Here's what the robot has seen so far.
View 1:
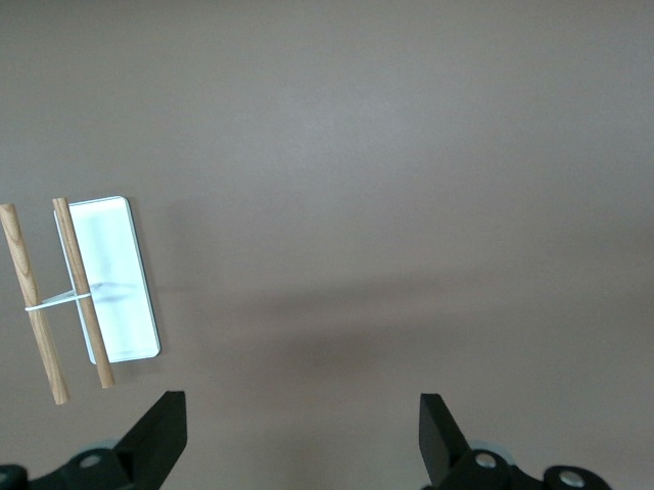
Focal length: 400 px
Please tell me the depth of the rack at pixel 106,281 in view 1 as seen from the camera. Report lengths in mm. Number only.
580
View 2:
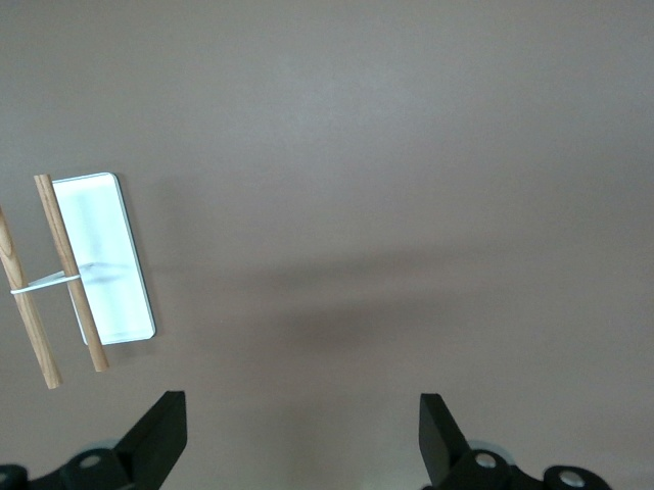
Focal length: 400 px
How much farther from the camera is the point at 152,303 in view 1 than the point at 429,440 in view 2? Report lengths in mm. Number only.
451
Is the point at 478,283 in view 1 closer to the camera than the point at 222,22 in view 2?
no
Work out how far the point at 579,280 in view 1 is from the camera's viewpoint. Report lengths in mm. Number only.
560
